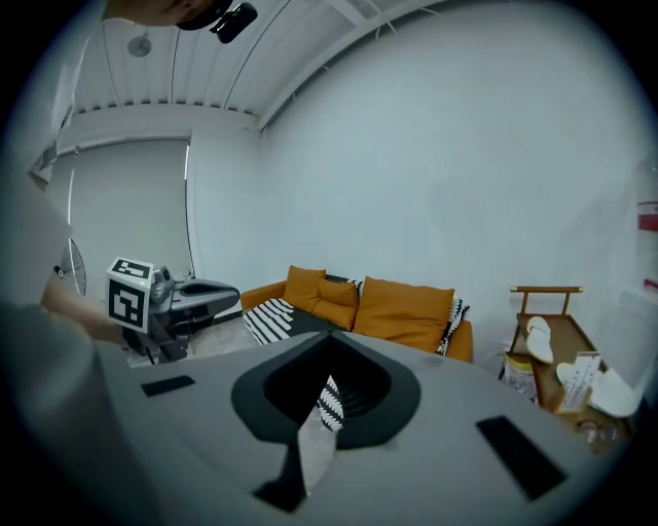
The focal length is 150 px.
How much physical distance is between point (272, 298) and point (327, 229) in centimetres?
97.1

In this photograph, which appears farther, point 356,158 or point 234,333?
point 234,333

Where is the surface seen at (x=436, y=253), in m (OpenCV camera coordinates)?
(0.627, -0.038, 0.818)

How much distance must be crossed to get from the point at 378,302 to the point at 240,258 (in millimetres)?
2010

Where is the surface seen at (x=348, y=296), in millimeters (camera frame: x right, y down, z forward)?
(124, 264, 1093)

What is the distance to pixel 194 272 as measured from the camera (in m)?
1.66

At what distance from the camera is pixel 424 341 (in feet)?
2.10

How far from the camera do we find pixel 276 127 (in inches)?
72.80

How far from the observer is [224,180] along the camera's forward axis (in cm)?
183.4

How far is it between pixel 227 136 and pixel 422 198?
2.77 metres

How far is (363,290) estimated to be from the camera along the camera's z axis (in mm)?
1021

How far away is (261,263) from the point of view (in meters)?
2.29

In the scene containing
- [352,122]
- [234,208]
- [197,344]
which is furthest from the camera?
[234,208]

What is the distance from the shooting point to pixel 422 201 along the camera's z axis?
83.0 cm

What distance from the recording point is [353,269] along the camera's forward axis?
1.27m

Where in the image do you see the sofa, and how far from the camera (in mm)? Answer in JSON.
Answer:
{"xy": [401, 307], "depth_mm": 781}

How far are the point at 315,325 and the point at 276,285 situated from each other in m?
0.81

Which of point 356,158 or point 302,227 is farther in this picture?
point 302,227
